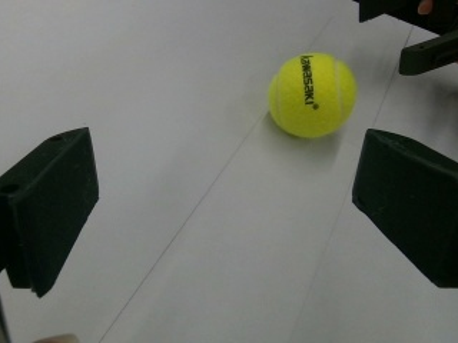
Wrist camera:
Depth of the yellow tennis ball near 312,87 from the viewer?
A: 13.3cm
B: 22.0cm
B

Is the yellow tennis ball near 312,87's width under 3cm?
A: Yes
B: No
B

